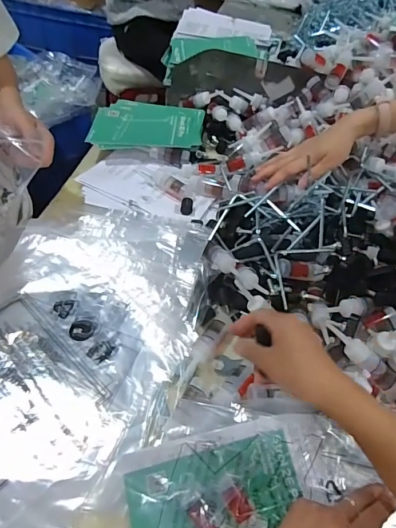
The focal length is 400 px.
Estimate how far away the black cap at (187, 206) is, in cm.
65.0
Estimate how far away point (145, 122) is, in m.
0.751
